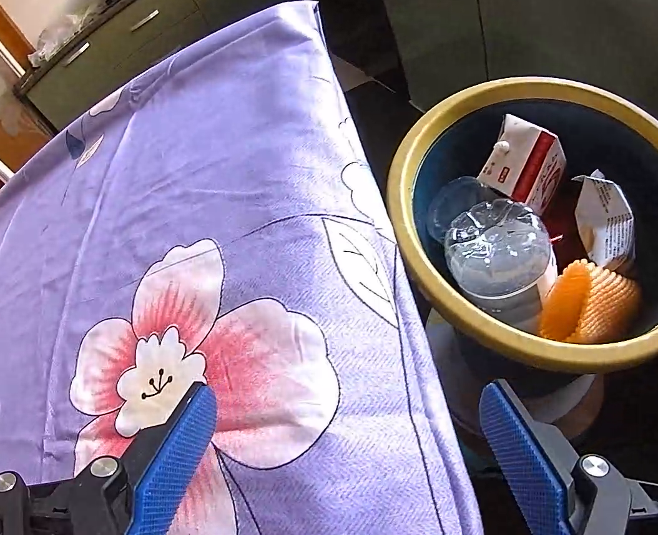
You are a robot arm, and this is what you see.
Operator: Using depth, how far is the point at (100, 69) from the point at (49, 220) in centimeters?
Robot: 152.2
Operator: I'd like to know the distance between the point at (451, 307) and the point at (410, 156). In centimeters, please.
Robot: 11.5
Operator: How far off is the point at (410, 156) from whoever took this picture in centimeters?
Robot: 25.1
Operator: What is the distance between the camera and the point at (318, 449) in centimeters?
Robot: 13.1
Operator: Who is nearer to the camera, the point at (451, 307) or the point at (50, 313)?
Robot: point at (451, 307)
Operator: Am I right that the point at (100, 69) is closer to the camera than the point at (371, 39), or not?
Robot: No
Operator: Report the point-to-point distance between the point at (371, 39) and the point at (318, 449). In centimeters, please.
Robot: 131.7
